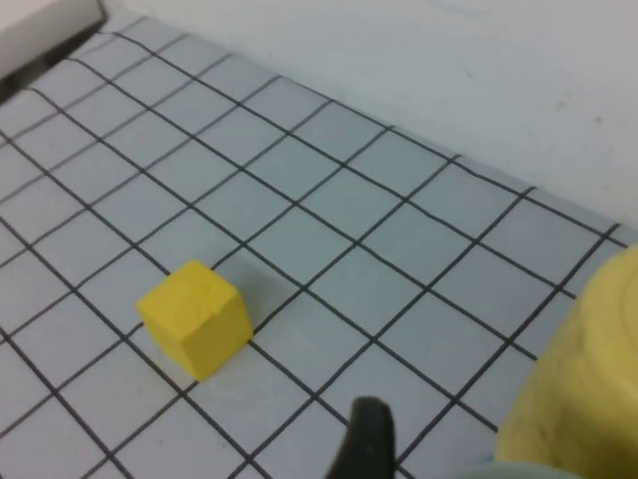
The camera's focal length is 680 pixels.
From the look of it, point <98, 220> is 39.7cm from the camera.
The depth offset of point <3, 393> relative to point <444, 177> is -6.4cm.
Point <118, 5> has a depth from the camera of 55.7cm.
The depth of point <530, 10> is 30.1cm.
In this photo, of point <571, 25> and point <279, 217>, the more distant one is point <279, 217>.
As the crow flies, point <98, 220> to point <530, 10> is 25.4cm.
